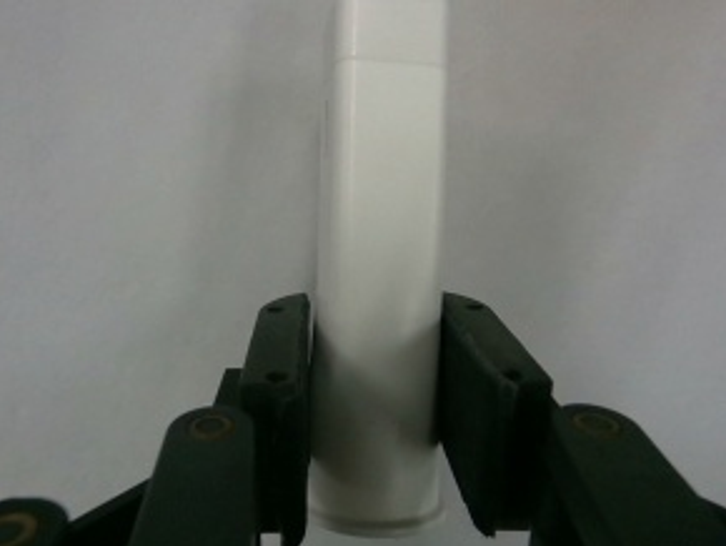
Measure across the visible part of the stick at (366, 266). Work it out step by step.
Real size ~ 1.8 cm
Endpoints: (317, 266), (437, 268)
Size in the image = sqrt((437 - 317)**2 + (268 - 266)**2) = 120 px
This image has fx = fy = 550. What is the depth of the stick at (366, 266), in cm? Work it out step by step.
Distance from the camera = focal length * real size / size in the image = 550 * 1.8 / 120 = 8.2 cm
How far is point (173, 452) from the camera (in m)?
0.060
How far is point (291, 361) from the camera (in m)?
0.072
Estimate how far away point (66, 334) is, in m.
0.120
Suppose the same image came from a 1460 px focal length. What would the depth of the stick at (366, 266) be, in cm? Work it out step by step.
Distance from the camera = focal length * real size / size in the image = 1460 * 1.8 / 120 = 21.9 cm
